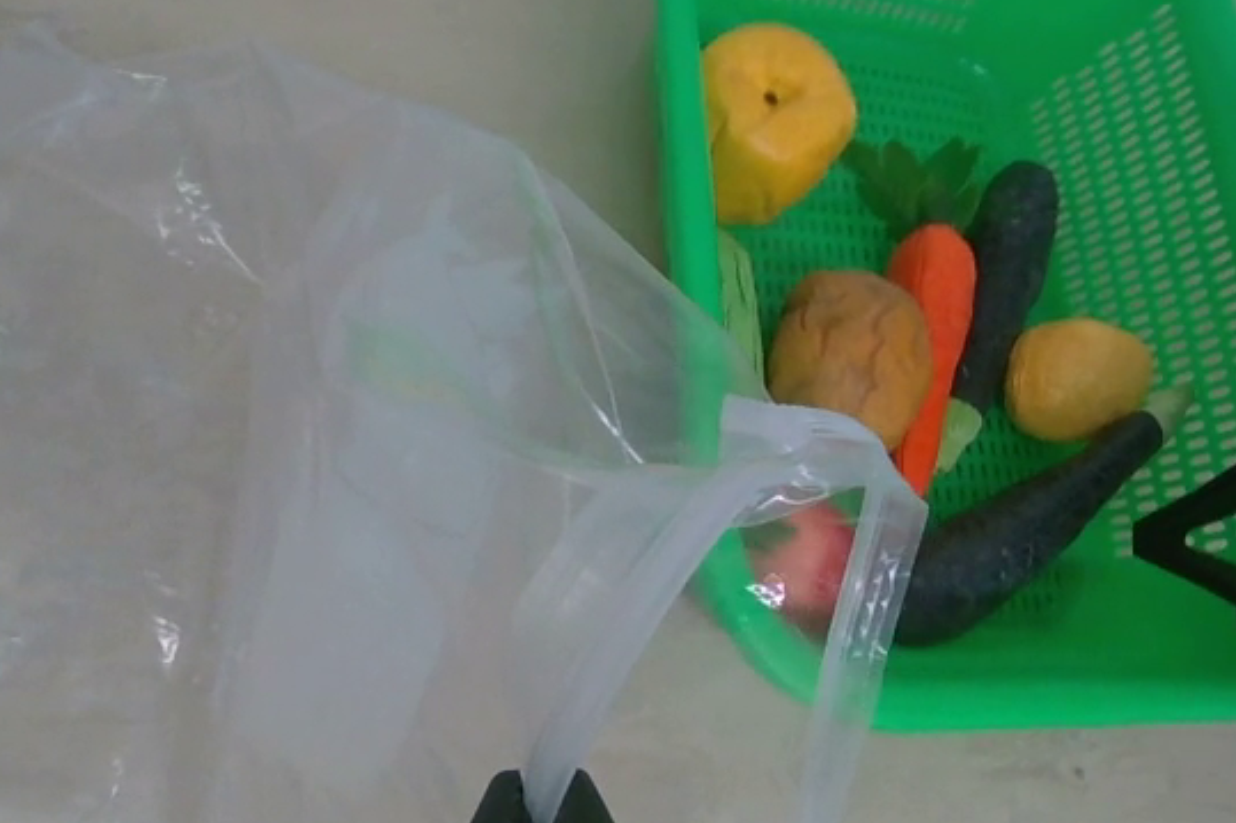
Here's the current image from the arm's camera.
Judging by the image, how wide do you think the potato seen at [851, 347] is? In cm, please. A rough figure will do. about 6 cm
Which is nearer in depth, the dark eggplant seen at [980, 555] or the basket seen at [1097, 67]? the dark eggplant
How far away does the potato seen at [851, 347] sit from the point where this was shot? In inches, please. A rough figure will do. about 13 in
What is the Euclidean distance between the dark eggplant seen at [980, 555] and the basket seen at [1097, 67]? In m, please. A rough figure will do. about 0.27 m
